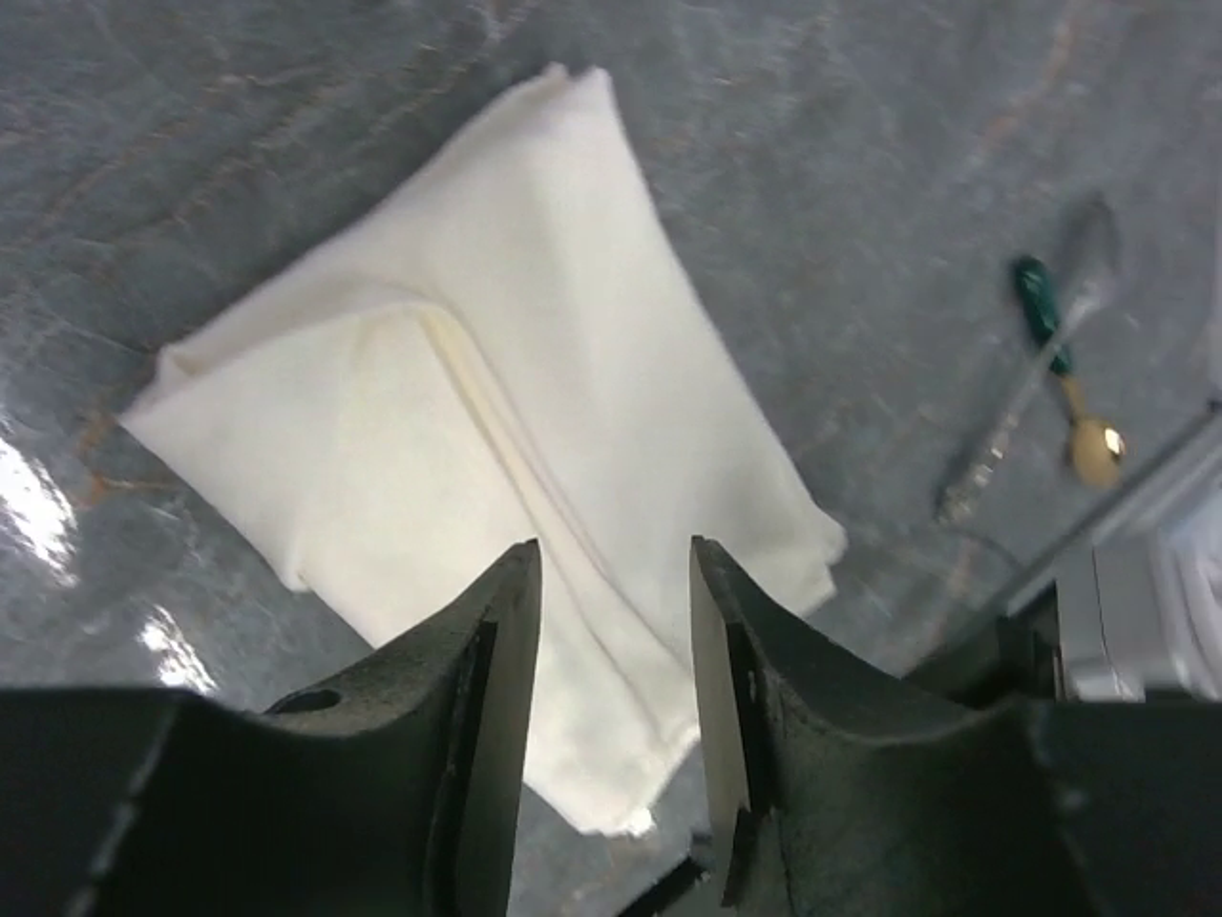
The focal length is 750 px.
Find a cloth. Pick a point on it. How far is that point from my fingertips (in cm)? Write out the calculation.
Where the fingertips would meet: pixel (614, 555), depth: about 14.9 cm
Cloth: pixel (493, 367), depth: about 25.0 cm
Ahead = object depth - fingertip depth = 25.0 - 14.9 = 10.1 cm
Right of the fingertips: about -4.1 cm
Down from the fingertips: about -5.0 cm
Distance = sqrt(ahead^2 + right^2 + down^2) = sqrt(10.1^2 + (-4.1)^2 + (-5.0)^2) = 12.0 cm
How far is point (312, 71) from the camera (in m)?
0.20
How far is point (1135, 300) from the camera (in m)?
0.46
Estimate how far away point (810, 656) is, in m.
0.09
